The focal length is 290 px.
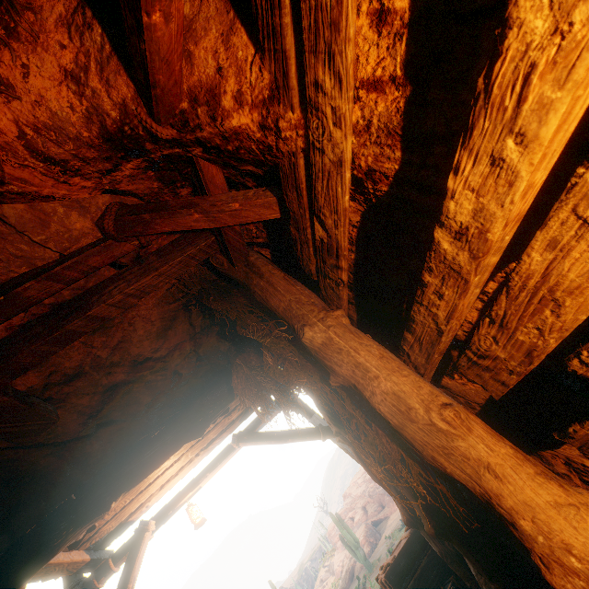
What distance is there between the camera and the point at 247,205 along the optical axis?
2.02m

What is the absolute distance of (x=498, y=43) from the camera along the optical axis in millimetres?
732

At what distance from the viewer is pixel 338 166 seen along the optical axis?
4.48 feet

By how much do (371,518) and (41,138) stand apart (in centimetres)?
3450

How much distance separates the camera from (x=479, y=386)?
218 cm

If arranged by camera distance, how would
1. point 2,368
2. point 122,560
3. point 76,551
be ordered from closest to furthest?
point 2,368
point 76,551
point 122,560

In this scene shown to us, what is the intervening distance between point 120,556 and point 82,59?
707 cm

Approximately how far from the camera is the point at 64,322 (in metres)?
2.15

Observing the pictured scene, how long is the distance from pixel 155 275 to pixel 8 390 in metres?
1.27

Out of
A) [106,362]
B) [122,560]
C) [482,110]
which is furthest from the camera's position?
[122,560]

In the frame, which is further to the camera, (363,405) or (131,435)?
(131,435)

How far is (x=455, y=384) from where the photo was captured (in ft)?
7.55

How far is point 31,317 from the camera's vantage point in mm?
2271

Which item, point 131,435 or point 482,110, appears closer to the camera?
point 482,110

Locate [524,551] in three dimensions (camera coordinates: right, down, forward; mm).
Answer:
(2165, 2426, 2777)

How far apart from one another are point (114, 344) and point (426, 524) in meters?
3.58

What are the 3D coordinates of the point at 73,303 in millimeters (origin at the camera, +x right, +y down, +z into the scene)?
(-1706, 67, 2270)

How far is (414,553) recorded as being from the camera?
14.7 ft

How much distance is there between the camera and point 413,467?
188 cm

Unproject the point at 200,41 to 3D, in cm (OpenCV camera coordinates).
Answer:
(-45, -121, 141)

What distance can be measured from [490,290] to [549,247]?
0.75 m

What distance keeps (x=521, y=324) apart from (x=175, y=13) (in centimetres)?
178

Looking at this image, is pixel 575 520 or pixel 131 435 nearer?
pixel 575 520
